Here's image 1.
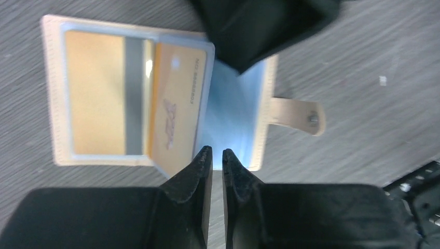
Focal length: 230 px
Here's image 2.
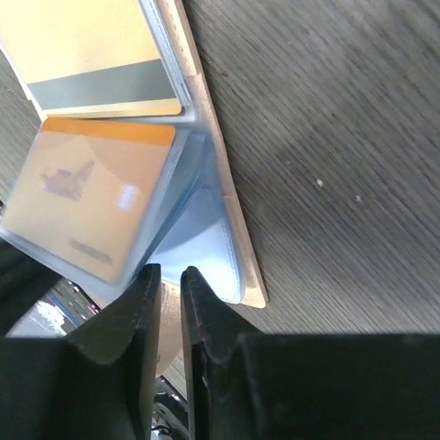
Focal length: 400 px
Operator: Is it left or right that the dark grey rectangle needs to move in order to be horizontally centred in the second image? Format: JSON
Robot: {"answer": "right"}
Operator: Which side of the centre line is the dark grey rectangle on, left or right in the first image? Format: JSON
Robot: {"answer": "left"}
